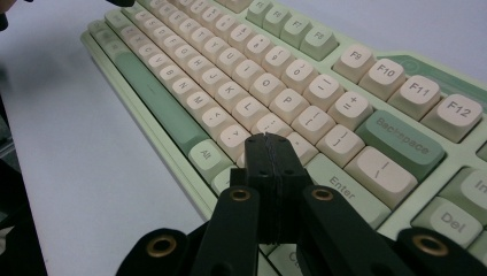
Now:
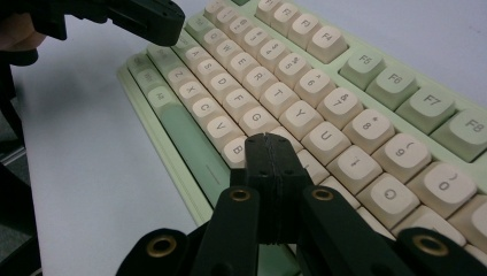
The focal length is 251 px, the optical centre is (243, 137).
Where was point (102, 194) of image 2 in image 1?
[71, 128]
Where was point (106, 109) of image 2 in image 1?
[73, 70]
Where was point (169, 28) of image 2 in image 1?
out of view
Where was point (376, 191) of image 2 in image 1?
[257, 82]
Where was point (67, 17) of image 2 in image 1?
[35, 3]
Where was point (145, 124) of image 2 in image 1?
[103, 69]
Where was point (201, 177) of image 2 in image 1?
[143, 93]
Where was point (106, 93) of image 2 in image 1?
[73, 59]
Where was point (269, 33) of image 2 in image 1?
out of view
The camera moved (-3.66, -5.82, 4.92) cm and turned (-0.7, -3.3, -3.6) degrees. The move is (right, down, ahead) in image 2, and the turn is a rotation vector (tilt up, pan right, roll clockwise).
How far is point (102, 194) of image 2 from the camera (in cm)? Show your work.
Same point in image 1: (71, 128)
Lens distortion: small
Without the rotation = (71, 128) rotated by (0.7, 3.3, 3.6) degrees = (92, 115)
Shift in y = 115 - 194 = -79 px
Pixels from centre = 115 - 137 = -22 px
Depth = (focal length × move down - pixels from centre × move ahead) / shift = (251 × (-5.82) - (-22) × 4.92) / (-79) = (-1460.82 - (-108.24)) / (-79) = -1352.58 / (-79) = 17.1 cm
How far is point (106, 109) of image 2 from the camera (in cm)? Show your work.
Same point in image 1: (73, 70)
Lens distortion: small
Without the rotation = (73, 70) rotated by (0.7, 3.3, 3.6) degrees = (97, 59)
Shift in y = 59 - 109 = -50 px
Pixels from centre = 59 - 137 = -78 px
Depth = (focal length × move down - pixels from centre × move ahead) / shift = (251 × (-5.82) - (-78) × 4.92) / (-50) = (-1460.82 - (-383.76)) / (-50) = -1077.06 / (-50) = 21.5 cm
